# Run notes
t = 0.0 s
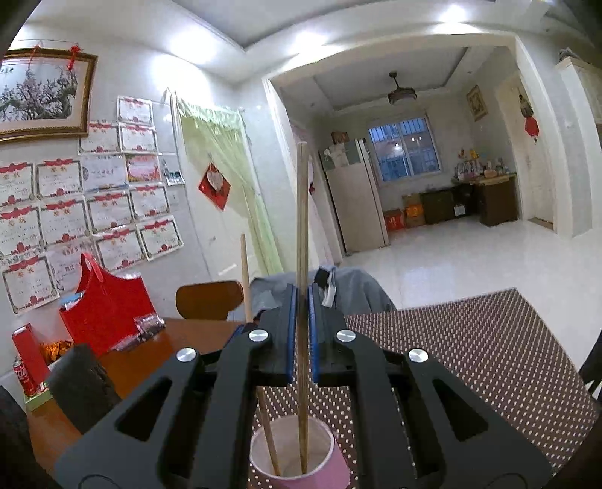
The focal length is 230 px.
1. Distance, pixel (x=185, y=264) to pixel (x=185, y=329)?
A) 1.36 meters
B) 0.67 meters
B
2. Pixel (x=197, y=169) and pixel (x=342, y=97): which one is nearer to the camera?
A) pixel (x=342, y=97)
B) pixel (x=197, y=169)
B
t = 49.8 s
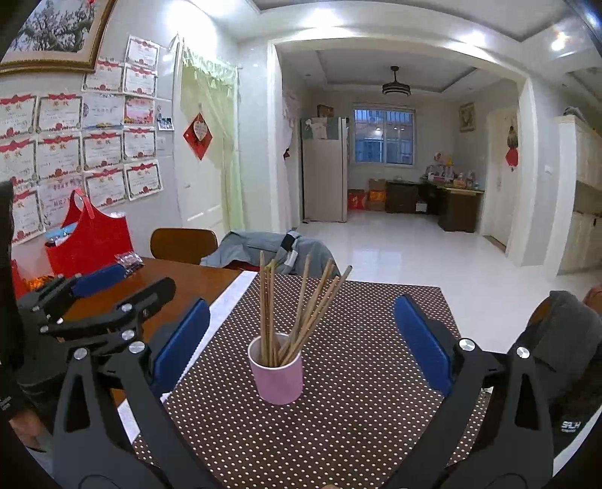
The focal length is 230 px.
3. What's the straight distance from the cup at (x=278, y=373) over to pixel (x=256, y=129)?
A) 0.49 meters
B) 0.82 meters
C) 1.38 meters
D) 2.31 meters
D
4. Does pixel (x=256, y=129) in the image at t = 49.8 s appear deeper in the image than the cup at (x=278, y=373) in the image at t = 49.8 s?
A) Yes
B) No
A
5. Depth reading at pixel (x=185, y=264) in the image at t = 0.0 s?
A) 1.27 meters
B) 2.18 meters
A
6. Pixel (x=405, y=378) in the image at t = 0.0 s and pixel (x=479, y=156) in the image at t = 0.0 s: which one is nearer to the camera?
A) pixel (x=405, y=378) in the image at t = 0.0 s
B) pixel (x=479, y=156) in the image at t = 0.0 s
A
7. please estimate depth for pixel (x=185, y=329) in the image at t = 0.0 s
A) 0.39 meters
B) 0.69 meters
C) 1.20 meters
B
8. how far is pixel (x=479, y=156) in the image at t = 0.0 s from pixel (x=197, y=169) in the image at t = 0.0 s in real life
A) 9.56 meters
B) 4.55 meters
B
